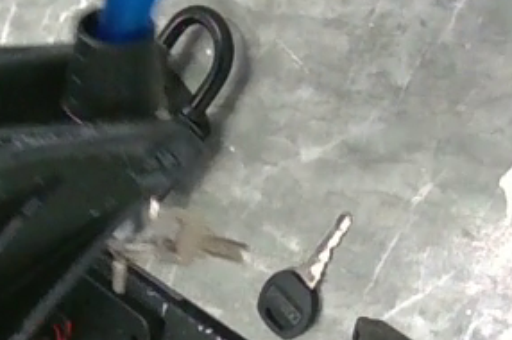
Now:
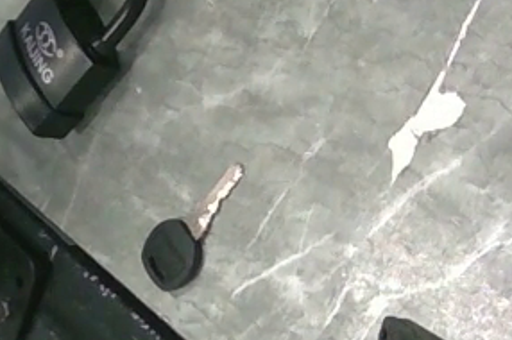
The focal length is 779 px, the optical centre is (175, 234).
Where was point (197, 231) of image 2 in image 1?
[311, 280]
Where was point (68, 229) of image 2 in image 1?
[176, 286]
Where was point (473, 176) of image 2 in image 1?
out of view
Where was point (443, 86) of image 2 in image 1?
out of view
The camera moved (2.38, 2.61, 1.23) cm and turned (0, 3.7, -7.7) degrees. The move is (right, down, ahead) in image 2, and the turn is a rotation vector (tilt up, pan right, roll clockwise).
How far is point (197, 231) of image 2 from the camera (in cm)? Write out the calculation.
Same point in image 1: (311, 280)
Lens distortion: small
Corrected for the turn = (311, 280) rotated by (0, -3.7, 7.7) degrees = (253, 294)
Parallax in y = 294 - 231 = 63 px
Pixels from centre = 294 - 234 = 60 px
Depth = (focal length · move down - pixels from centre · move ahead) / parallax = (779 · 2.61 - 60 · 1.23) / 63 = (2033.19 - 73.8) / 63 = 1959.39 / 63 = 31.1 cm
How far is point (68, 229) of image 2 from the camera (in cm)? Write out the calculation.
Same point in image 1: (176, 286)
Lens distortion: small
Corrected for the turn = (176, 286) rotated by (0, -3.7, 7.7) degrees = (119, 282)
Parallax in y = 282 - 229 = 53 px
Pixels from centre = 282 - 234 = 48 px
Depth = (focal length · move down - pixels from centre · move ahead) / parallax = (779 · 2.61 - 48 · 1.23) / 53 = (2033.19 - 59.04) / 53 = 1974.15 / 53 = 37.2 cm
